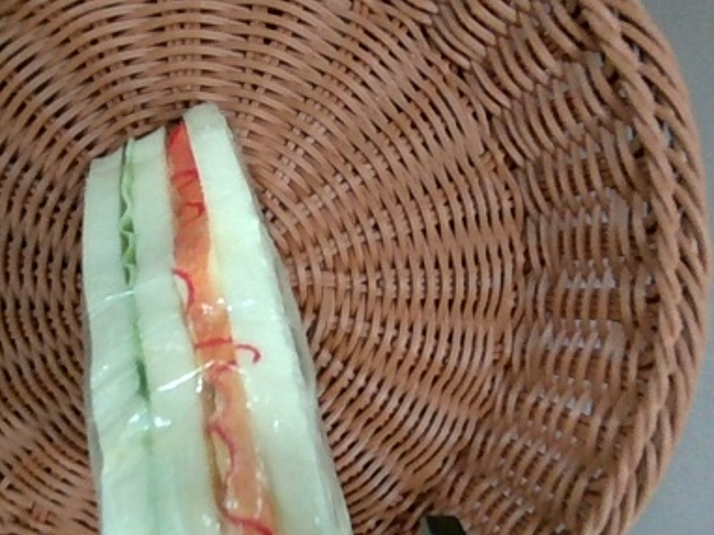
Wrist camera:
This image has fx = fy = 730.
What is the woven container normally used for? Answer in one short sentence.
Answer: It is normally used for holding or carrying things such as food or household items.
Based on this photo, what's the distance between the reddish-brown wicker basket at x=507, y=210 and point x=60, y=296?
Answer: 6.1 inches.
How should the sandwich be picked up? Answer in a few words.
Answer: Gently, without squashing it.
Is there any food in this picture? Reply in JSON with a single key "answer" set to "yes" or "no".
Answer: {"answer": "yes"}
